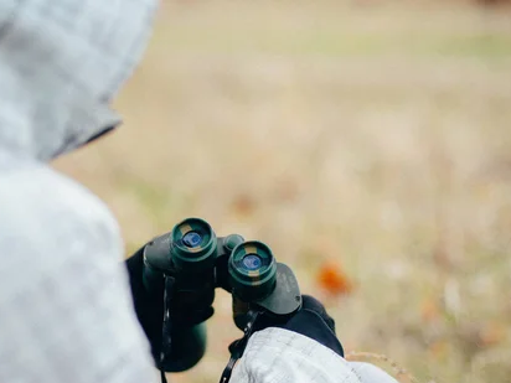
depth to the binoculars near column 200, row 279: 1.4 m
